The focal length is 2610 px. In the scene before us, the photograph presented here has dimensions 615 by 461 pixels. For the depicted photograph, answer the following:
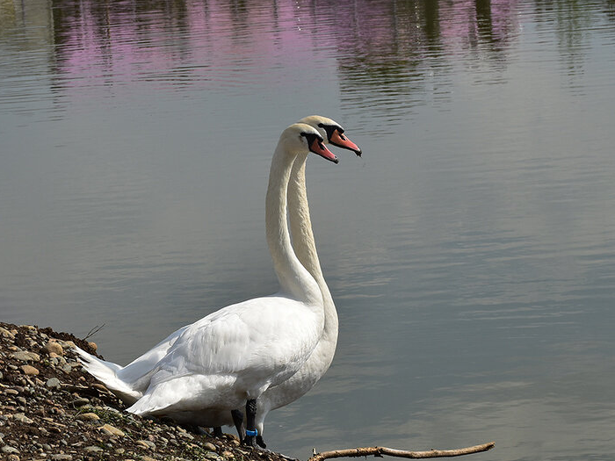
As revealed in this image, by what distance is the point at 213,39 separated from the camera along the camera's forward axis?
52.4 meters

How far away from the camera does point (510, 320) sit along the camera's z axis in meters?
20.1

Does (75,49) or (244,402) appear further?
(75,49)

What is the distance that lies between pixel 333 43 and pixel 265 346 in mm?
35277

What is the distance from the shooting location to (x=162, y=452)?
13.3 meters

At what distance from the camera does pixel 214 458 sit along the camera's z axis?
13493 millimetres

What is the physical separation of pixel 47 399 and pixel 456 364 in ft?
14.6

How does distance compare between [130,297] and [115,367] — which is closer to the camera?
[115,367]

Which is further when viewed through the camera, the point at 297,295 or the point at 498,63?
the point at 498,63

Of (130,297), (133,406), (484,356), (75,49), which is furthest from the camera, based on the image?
(75,49)

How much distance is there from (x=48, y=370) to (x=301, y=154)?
217 centimetres

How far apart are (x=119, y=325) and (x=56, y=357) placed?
3.63m

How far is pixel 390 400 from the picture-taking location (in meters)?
17.2

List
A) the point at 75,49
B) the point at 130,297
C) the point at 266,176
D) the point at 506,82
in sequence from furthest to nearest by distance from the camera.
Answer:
the point at 75,49 > the point at 506,82 > the point at 266,176 > the point at 130,297

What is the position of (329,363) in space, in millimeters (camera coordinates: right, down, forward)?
(131, 807, 15859)

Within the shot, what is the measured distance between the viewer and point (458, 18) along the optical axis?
177 feet

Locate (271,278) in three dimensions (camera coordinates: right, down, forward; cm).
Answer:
(-31, 42, 2292)

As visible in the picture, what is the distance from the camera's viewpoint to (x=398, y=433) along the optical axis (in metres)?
16.1

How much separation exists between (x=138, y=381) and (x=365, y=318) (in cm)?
604

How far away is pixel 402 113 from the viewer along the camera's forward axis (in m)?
36.5

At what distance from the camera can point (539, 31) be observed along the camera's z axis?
49.2 m

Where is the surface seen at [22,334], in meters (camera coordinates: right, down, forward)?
(-1.98, 0.73, 18.05)

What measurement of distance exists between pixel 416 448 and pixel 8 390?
2.59 metres
